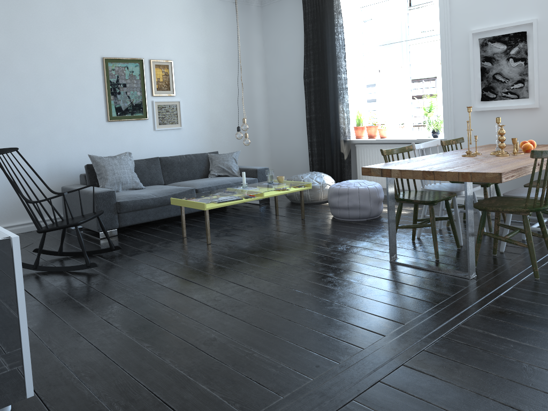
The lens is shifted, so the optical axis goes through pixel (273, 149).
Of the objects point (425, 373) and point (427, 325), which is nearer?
point (425, 373)

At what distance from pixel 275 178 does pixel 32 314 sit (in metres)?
5.21

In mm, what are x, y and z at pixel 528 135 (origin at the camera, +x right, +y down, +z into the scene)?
(2640, -142, 4890)

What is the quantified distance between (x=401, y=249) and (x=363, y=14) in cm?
413

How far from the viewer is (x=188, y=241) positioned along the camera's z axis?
14.8ft

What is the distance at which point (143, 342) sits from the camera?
2.43m

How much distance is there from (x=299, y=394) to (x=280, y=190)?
3129mm

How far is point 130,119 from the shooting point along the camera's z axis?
620 centimetres

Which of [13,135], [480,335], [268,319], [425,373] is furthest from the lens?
[13,135]

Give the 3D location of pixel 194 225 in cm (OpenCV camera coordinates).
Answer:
(-88, 84, 520)

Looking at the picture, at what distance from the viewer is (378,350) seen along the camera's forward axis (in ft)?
7.18

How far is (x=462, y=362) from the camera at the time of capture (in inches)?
81.0

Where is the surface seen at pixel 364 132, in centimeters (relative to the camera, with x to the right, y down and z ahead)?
(130, -24, 674)

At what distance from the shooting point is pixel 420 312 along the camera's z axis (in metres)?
2.59

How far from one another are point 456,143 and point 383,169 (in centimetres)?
164

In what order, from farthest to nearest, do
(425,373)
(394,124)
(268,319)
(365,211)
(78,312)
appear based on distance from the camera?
(394,124)
(365,211)
(78,312)
(268,319)
(425,373)

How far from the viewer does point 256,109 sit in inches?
302

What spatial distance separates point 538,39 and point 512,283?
2899 mm

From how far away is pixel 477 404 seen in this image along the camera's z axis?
176cm

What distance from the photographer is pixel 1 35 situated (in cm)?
521

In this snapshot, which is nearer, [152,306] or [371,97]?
[152,306]

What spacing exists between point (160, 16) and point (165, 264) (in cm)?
395
